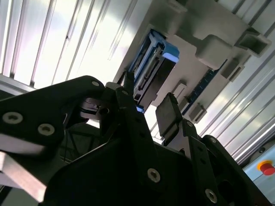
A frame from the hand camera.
I want to know how far the disk at x=150, y=73 is from the camera. Answer in a sentence. Answer: The disk at x=150, y=73 is at a depth of 18.1 centimeters.
How far do you reckon the disk at x=150, y=73 is from point x=121, y=42? Answer in a sentence. Answer: The direct distance between the disk at x=150, y=73 and point x=121, y=42 works out to 16.2 centimeters.
Which is the more distant of point x=80, y=80 and point x=88, y=160? Answer in a sentence. Answer: Of the pair point x=80, y=80 and point x=88, y=160, the one farther out is point x=80, y=80.
What's the 3D distance point x=24, y=172 to point x=201, y=54? Answer in a sentence. Answer: The straight-line distance between point x=24, y=172 and point x=201, y=54 is 18.2 centimeters.
Point x=141, y=115 is less than 24 centimeters from camera, true? Answer yes or no. Answer: yes
